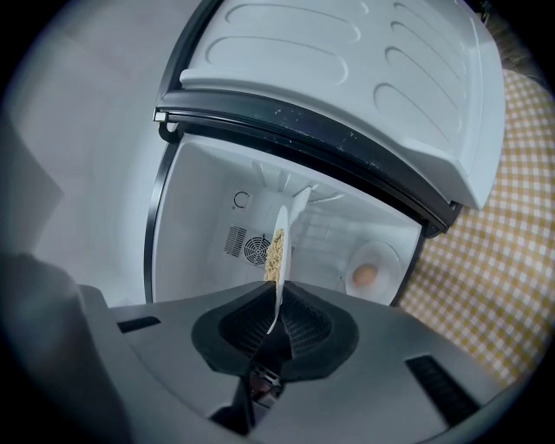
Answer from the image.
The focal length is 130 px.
<question>Let me know the depth of the egg seen at [368, 276].
a: 226 millimetres
b: 72 millimetres
c: 128 millimetres</question>
<answer>a</answer>
<question>Quick one: the surface at [159, 207] or the surface at [374, 216], which is farther out from the camera?
a: the surface at [374, 216]
b: the surface at [159, 207]</question>
<answer>a</answer>
<question>What is the Euclidean distance between the egg seen at [368, 276] and the surface at [159, 207]?
a: 388 millimetres
b: 580 millimetres
c: 868 millimetres
d: 1298 millimetres</question>
<answer>a</answer>
<question>Would you say the surface at [168, 232] sits under 400 millimetres away from the camera?
a: Yes
b: No</question>
<answer>a</answer>
<question>Compute the depth of the surface at [375, 142] in camera coordinates.
a: 95 millimetres
b: 32 millimetres
c: 56 millimetres
d: 19 millimetres</question>
<answer>a</answer>
<question>Give me the range from the camera to the surface at [268, 189].
a: 492 millimetres
b: 240 millimetres
c: 344 millimetres
d: 168 millimetres</question>
<answer>c</answer>
<question>Tell me the distance from the viewpoint to the surface at [354, 255].
a: 191 millimetres
b: 300 millimetres
c: 122 millimetres
d: 471 millimetres</question>
<answer>b</answer>
